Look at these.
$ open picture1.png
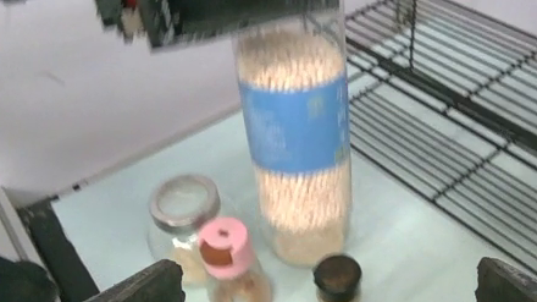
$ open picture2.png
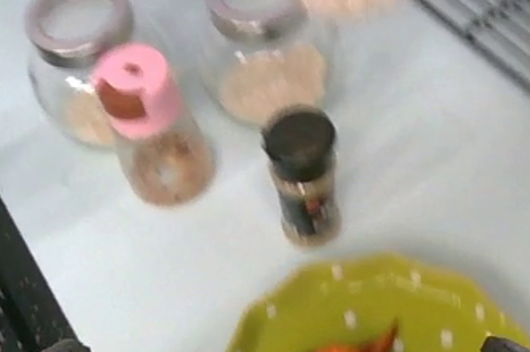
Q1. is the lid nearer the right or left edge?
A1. Left.

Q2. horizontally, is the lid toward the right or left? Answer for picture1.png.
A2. Left.

